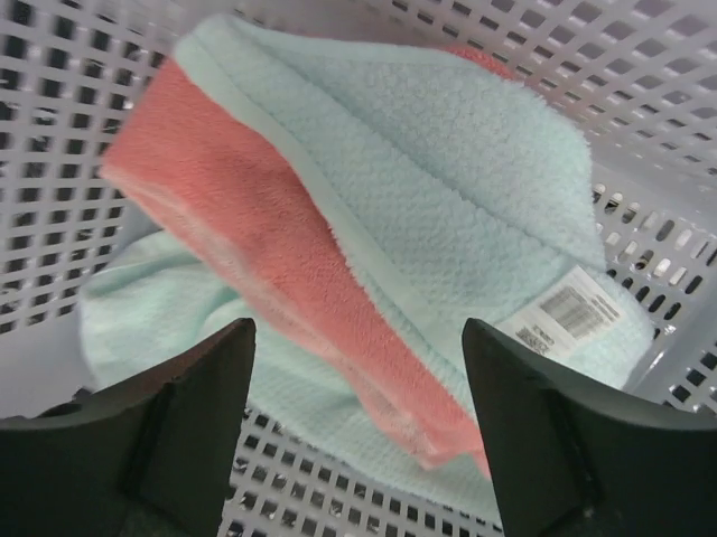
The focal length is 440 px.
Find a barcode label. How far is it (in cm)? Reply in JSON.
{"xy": [574, 312], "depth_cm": 16.5}
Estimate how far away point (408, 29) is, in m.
0.17
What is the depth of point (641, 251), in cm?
21.0
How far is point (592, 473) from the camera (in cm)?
6.8
